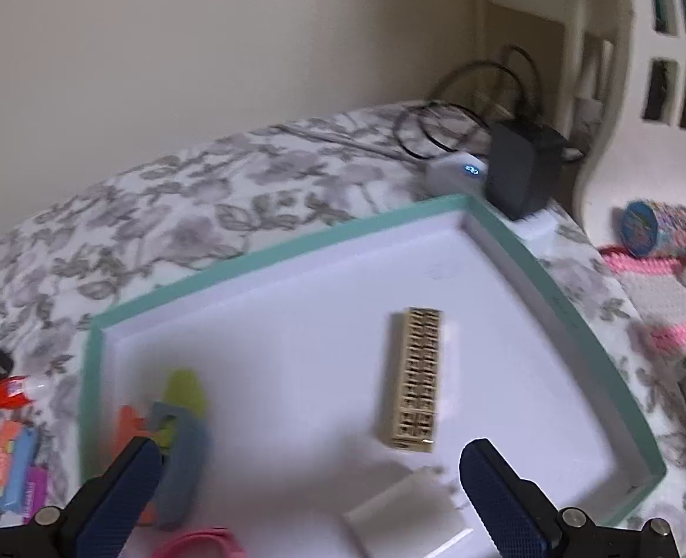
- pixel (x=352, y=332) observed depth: 21.8 cm.
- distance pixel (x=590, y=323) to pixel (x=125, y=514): 27.4 cm.
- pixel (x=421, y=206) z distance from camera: 25.4 cm.
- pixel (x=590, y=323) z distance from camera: 21.0 cm.
